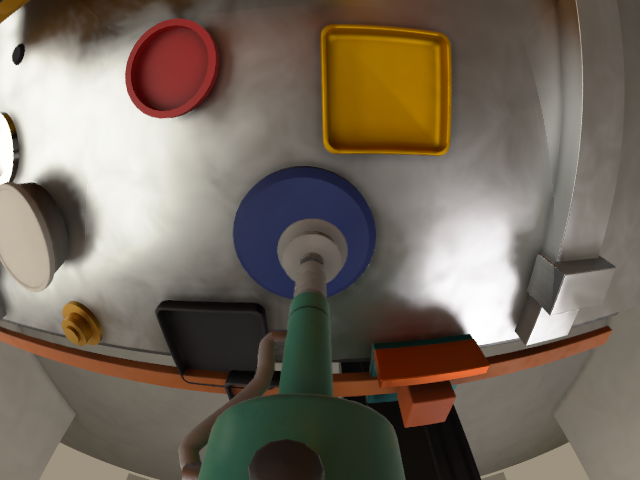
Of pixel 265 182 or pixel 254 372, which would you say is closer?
pixel 265 182

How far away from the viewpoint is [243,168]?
23.7 centimetres

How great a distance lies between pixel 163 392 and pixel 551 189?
6.837 feet

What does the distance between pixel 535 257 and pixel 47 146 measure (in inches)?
21.74

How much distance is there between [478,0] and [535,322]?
337 mm

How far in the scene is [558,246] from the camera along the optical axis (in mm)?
238

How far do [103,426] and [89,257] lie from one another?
292.8 cm

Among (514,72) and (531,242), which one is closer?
(514,72)

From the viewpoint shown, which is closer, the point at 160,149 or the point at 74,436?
the point at 160,149

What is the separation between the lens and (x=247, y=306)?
0.278 m

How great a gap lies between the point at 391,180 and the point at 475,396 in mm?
1978

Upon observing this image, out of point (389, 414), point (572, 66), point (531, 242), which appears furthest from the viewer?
point (389, 414)

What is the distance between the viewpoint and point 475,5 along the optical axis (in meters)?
0.177

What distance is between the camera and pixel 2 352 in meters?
1.209

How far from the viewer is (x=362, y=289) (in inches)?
11.15

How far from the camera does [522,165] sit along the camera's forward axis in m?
0.234

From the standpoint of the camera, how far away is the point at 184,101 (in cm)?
20.6

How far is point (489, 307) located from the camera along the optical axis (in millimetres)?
296

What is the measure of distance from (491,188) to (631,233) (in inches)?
11.44

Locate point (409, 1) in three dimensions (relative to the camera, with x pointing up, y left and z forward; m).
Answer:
(0.194, -0.073, 0.181)

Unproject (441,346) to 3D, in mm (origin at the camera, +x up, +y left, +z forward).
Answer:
(-116, -132, 293)

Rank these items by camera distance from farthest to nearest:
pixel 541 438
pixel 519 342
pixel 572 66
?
pixel 541 438, pixel 519 342, pixel 572 66

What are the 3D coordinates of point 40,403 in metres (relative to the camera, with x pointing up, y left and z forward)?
(-1.390, 2.377, 1.462)
